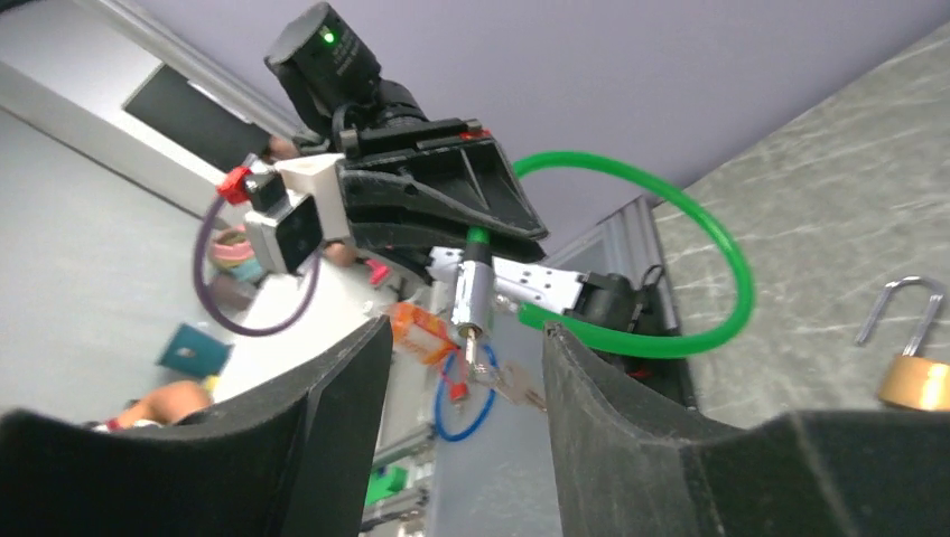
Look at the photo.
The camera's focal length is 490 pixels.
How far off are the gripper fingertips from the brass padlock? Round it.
45 centimetres
